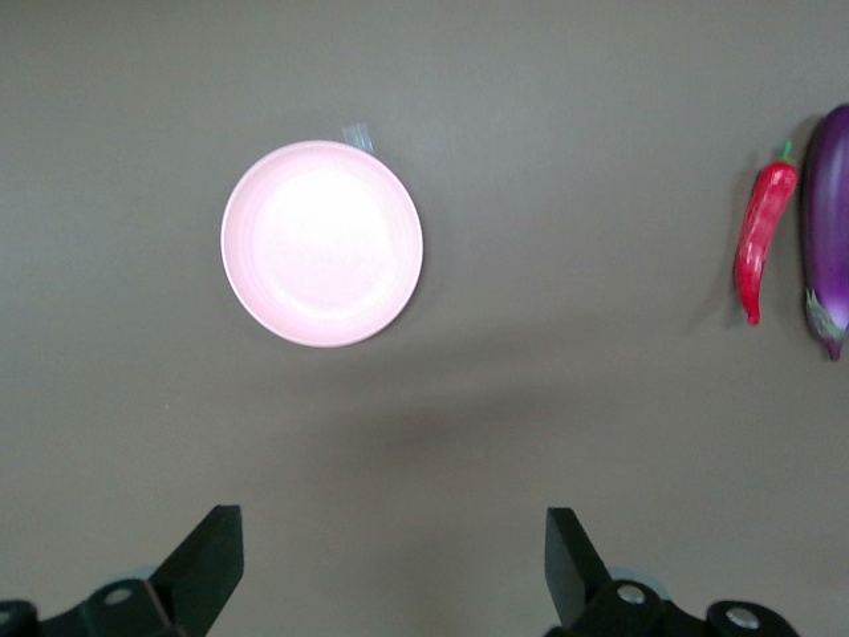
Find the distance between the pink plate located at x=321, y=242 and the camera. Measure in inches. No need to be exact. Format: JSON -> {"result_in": 20}
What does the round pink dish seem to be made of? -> It seems to be made of plastic.
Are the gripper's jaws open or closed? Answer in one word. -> Open
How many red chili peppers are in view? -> Just one
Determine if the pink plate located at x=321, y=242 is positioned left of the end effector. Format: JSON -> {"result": true}
